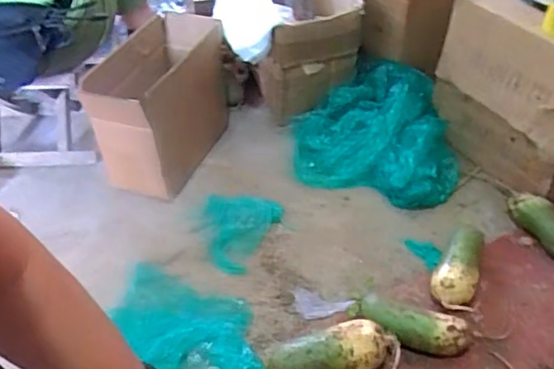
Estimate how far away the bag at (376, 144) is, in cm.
112.9
